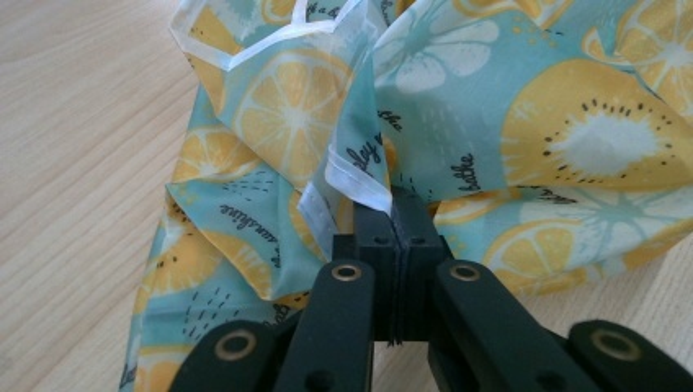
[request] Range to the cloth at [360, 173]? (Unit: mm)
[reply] 95
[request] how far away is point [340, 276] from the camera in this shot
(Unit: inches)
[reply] 2.8
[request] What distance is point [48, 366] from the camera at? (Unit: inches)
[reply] 4.7
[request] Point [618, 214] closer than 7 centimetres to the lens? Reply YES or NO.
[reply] NO
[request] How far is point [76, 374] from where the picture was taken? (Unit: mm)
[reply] 117
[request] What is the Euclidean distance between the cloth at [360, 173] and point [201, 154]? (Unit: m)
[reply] 0.082
